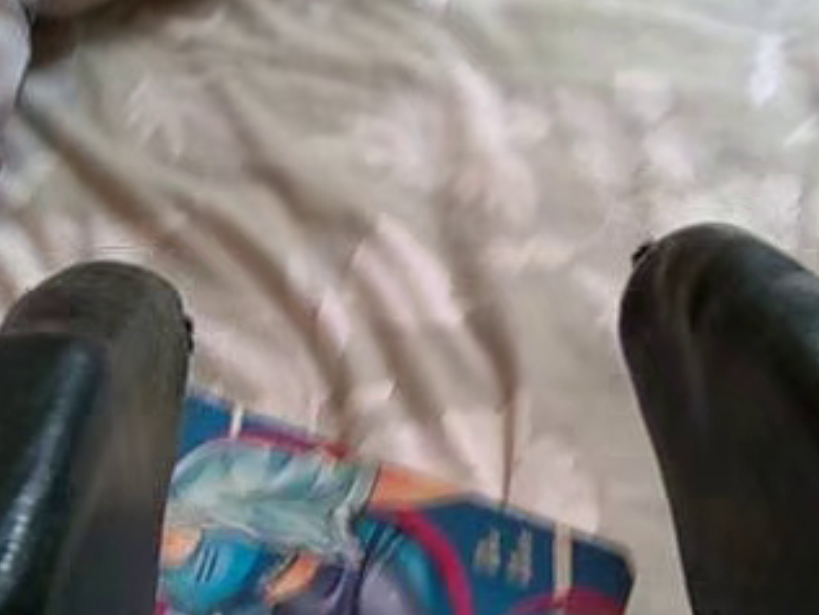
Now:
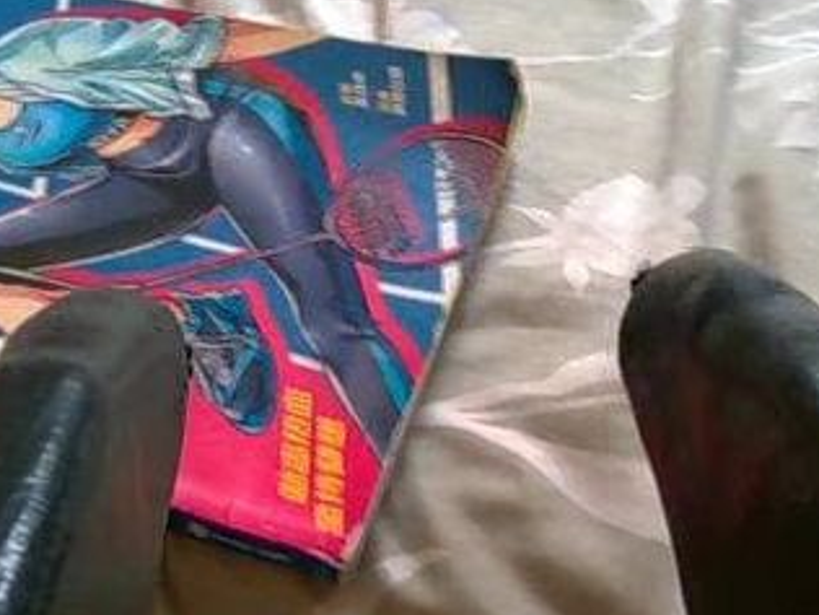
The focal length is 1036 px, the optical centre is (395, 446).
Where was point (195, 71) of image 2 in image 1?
[350, 508]
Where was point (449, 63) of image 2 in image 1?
[572, 533]
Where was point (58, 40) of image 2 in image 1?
[232, 464]
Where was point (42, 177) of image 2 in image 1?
[219, 614]
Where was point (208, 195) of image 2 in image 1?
out of view
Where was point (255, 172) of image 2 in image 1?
out of view
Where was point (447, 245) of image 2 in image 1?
out of view
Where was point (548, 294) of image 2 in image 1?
out of view
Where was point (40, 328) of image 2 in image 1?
on the gripper
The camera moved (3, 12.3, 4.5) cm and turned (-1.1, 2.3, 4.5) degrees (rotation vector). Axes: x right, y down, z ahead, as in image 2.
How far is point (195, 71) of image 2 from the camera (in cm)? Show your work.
In image 1: (350, 508)
Lens distortion: small
Corrected for the turn = (350, 508) rotated by (1.1, -2.3, -4.5) degrees = (313, 493)
Shift in y = 493 − 71 = 422 px
Pixels from centre = 493 − 446 = 47 px
Depth = (focal length × move down − pixels from centre × move ahead) / shift = (1036 × 12.3 − 47 × 4.5) / 422 = (12742.8 − 211.5) / 422 = 12531.3 / 422 = 29.7 cm
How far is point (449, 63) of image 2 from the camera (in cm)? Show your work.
In image 1: (572, 533)
Lens distortion: small
Corrected for the turn = (572, 533) rotated by (1.1, -2.3, -4.5) degrees = (535, 500)
Shift in y = 500 − 63 = 437 px
Pixels from centre = 500 − 446 = 54 px
Depth = (focal length × move down − pixels from centre × move ahead) / shift = (1036 × 12.3 − 54 × 4.5) / 437 = (12742.8 − 243) / 437 = 12499.8 / 437 = 28.6 cm
